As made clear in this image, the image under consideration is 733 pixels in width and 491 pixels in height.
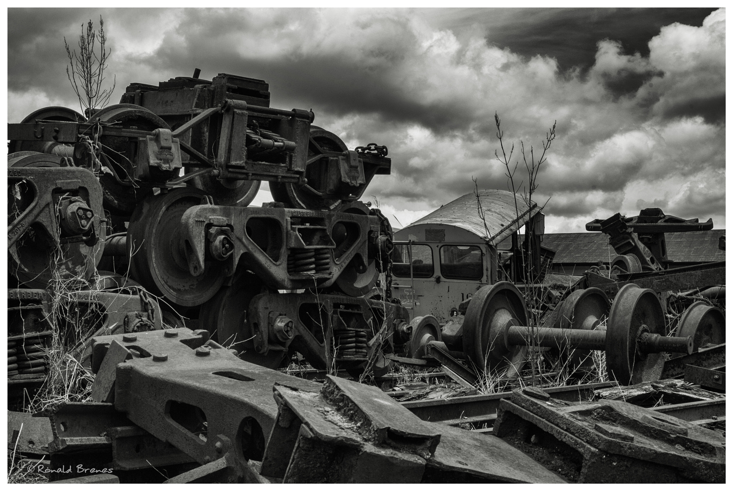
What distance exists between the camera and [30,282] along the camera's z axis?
17.3 ft

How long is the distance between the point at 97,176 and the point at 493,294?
158 inches

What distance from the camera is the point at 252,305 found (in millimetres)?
7309

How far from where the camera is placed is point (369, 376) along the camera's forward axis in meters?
8.23

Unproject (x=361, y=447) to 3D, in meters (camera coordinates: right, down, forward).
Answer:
(-0.02, 0.65, 2.33)

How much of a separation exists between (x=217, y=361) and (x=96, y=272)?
233cm

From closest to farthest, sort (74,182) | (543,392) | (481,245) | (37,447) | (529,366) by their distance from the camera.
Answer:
(543,392)
(37,447)
(74,182)
(529,366)
(481,245)

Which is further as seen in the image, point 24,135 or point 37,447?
point 24,135

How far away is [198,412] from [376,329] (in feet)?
17.0

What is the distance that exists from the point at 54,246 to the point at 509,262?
983cm

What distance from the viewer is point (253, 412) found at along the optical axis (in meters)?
2.95

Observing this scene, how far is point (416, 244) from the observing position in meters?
13.6

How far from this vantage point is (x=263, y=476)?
2.65m

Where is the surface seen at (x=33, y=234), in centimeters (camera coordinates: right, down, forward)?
(-240, -8, 520)

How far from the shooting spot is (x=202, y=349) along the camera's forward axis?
404 cm

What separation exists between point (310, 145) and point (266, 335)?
2.26 metres

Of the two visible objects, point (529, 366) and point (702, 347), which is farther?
point (529, 366)

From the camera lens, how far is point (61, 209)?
204 inches

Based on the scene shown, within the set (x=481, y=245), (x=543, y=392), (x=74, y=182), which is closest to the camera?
(x=543, y=392)

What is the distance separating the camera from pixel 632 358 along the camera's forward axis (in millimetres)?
6367

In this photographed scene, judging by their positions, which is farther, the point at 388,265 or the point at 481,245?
the point at 481,245

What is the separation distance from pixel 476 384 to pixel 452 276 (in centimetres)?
600

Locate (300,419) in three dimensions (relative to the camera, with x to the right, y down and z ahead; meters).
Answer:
(-0.23, 0.60, 2.51)
